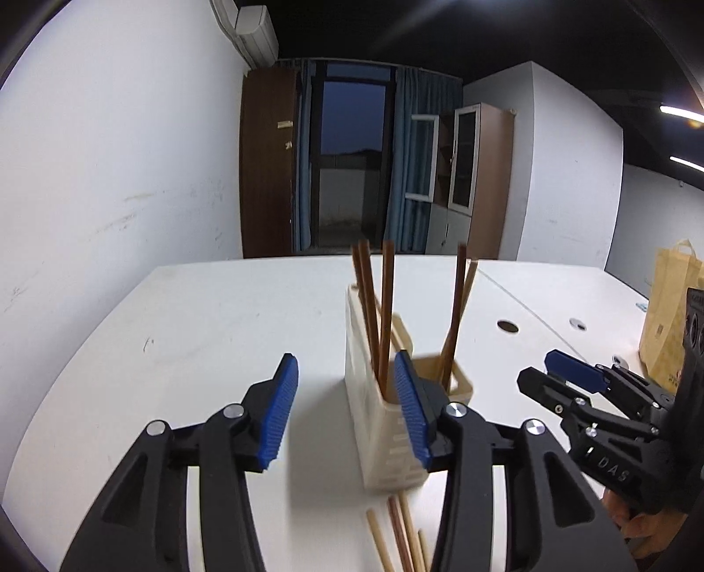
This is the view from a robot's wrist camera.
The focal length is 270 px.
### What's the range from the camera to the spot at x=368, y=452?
23.1 centimeters

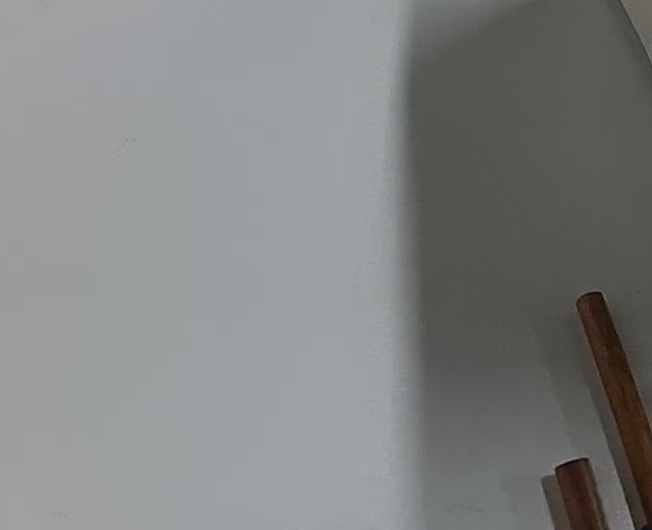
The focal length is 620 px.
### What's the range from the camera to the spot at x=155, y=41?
26.0 centimeters

